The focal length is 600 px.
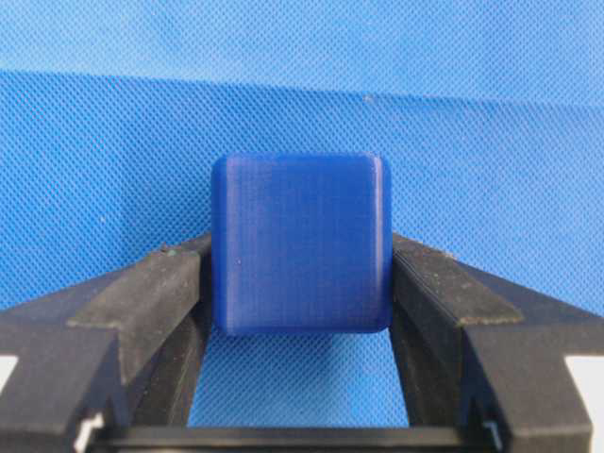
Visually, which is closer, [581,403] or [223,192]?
[581,403]

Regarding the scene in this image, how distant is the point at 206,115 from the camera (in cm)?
17.4

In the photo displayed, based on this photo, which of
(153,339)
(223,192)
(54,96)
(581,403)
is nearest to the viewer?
(581,403)

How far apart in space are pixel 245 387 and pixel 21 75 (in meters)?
0.110

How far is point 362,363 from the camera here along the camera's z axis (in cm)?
17.9

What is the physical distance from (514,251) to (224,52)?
0.105 metres

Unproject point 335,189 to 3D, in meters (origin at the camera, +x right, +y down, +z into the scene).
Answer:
(0.010, -0.008, 0.136)

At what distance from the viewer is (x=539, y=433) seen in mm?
75

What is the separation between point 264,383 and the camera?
0.177 meters

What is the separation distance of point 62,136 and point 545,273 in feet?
0.490

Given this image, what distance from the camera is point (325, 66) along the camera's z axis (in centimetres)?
17.6

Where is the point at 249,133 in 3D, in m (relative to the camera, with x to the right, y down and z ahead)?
(-0.012, -0.026, 0.175)

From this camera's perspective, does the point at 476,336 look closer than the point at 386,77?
Yes

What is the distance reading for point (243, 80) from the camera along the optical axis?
0.572 feet

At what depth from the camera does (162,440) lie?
0.083 m

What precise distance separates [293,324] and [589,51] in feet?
0.411

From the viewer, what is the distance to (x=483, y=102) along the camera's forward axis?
7.06 inches

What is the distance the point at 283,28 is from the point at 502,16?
0.065m

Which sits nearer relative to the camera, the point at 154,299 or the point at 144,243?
the point at 154,299

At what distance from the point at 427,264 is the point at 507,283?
19 millimetres

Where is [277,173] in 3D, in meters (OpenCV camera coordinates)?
(-0.003, -0.011, 0.135)

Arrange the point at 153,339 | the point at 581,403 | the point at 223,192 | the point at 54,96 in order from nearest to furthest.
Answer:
the point at 581,403 < the point at 153,339 < the point at 223,192 < the point at 54,96

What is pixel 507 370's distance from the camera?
87mm
